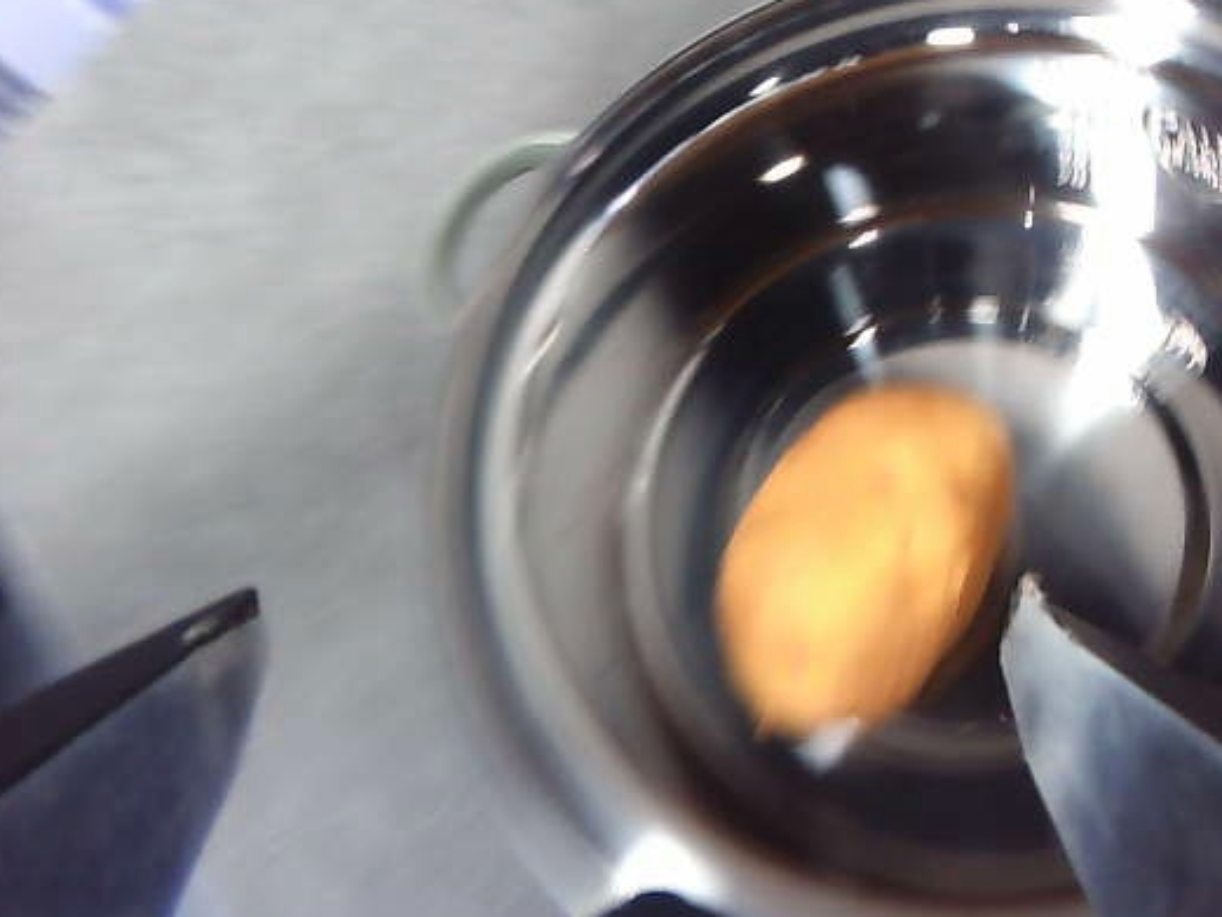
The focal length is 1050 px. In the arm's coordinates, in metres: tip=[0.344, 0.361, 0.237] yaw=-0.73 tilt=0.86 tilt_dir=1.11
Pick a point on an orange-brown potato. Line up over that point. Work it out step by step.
Orange-brown potato: at (869, 552)
Spot straight below the gripper: (843, 799)
Gap right in the picture ≈ 0.022 m
Gap up in the picture ≈ 0.044 m
Picture right, in the arm's axes = (cos(yaw), sin(yaw)) = (cos(-0.73), sin(-0.73)) = (0.745, -0.667)
Picture up, in the arm's axes = (-sin(yaw), cos(yaw)) = (0.667, 0.745)
Move = gap right * picture right + gap up * picture up = 0.022 * (0.745, -0.667) + 0.044 * (0.667, 0.745) = (0.046, 0.018) m
Target = tip + move = (0.344, 0.361) + (0.046, 0.018) = (0.390, 0.379) m
Distance to move = sqrt(0.046^2 + 0.018^2) = 0.049 m
Lined up to begin with (within 0.02 m)? 0.049 >= 0.02, so no
